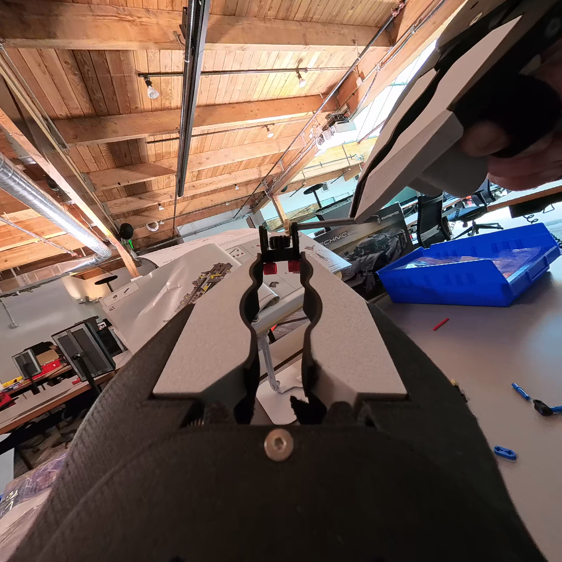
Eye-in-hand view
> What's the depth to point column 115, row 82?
Approximately 260.8 centimetres
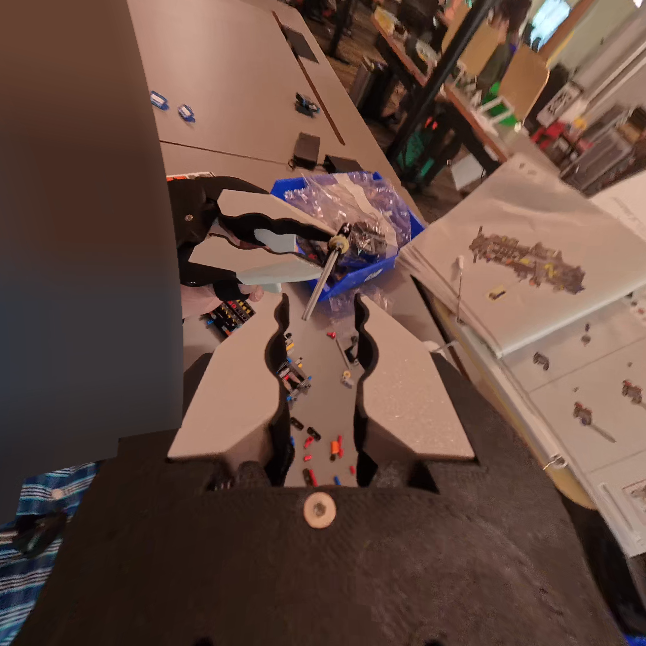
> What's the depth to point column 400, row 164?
Approximately 249.5 centimetres
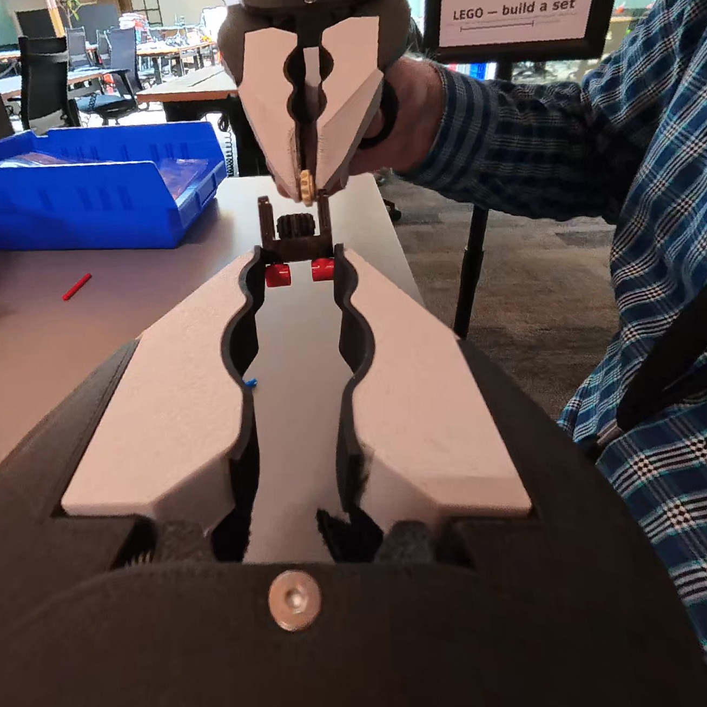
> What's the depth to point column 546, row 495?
Approximately 7.1 centimetres
